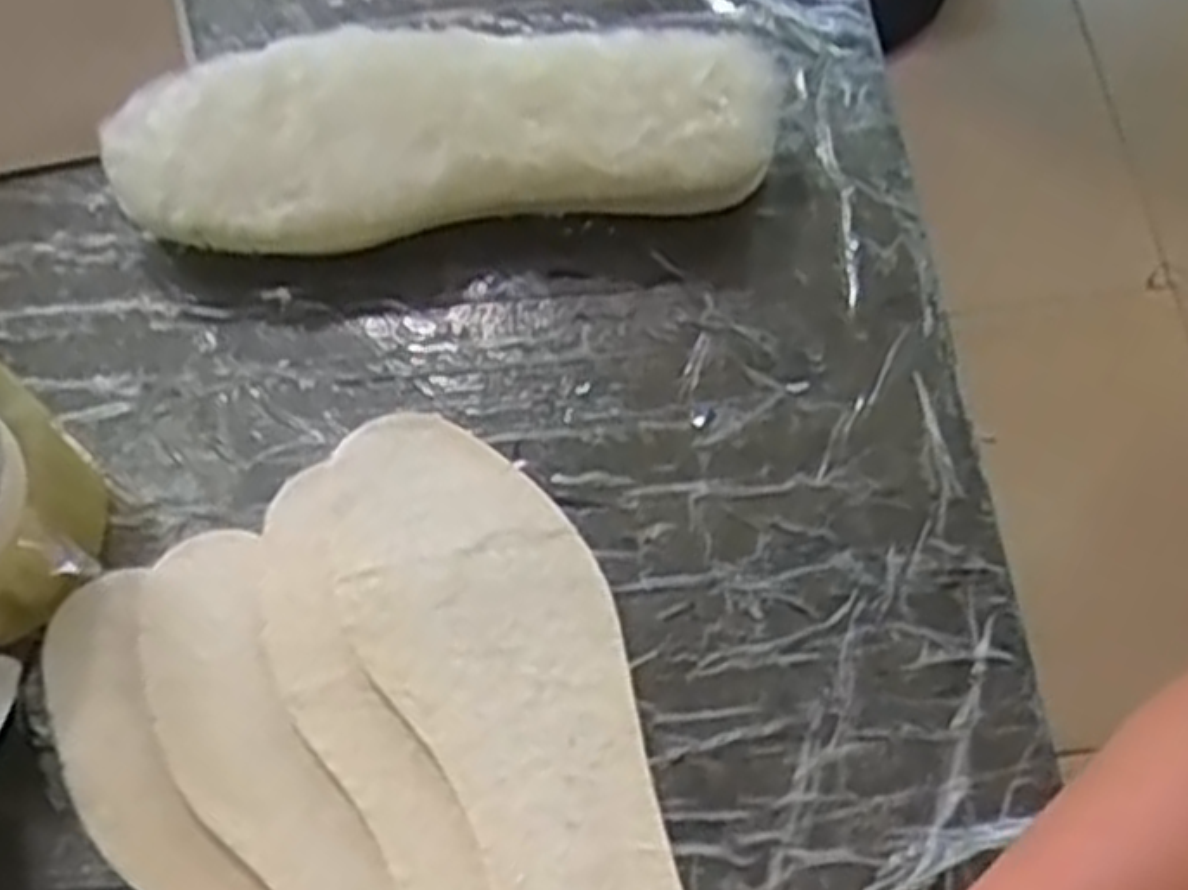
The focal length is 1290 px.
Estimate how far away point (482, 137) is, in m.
0.530
